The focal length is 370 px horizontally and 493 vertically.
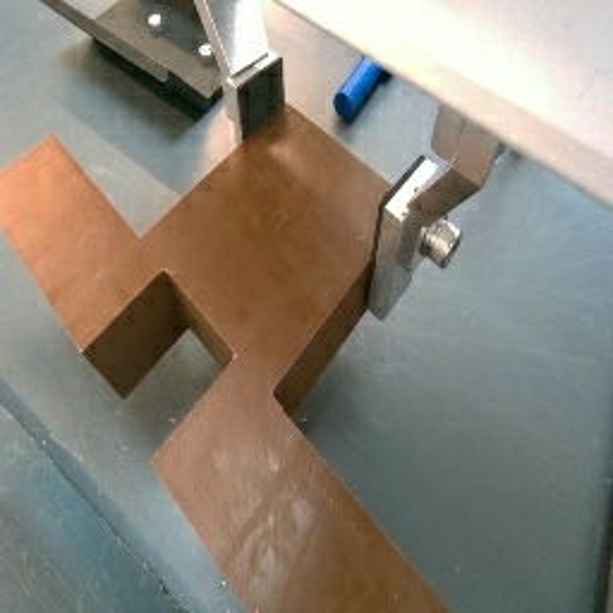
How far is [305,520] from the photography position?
9.3 centimetres

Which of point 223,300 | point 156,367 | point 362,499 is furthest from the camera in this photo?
point 156,367

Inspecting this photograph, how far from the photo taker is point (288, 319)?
11.7 centimetres

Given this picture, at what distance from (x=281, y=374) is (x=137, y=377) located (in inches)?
2.54

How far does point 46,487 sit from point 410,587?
0.471 feet

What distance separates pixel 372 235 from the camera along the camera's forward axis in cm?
12.9

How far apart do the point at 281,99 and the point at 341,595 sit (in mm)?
134

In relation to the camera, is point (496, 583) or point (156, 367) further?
point (156, 367)

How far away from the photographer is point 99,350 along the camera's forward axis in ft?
0.389

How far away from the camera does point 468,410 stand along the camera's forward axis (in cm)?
17.9

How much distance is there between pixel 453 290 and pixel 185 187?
16.5 cm

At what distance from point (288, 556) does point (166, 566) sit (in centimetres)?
8.7

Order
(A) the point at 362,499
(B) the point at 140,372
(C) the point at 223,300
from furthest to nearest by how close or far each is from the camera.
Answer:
1. (A) the point at 362,499
2. (B) the point at 140,372
3. (C) the point at 223,300

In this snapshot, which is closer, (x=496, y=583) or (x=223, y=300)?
(x=223, y=300)

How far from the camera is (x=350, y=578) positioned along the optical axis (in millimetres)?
88

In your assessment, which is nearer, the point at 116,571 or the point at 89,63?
the point at 116,571

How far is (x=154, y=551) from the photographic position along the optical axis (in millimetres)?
154

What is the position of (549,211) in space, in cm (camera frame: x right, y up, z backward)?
(15.5, 4.4, -22.9)

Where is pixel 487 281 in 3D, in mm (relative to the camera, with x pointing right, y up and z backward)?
(105, 10, -209)

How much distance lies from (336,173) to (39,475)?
152 mm

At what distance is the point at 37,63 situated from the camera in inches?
10.88

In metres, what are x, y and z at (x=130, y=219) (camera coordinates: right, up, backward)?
(-0.101, 0.039, -0.221)

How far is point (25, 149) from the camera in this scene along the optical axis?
24.2 centimetres
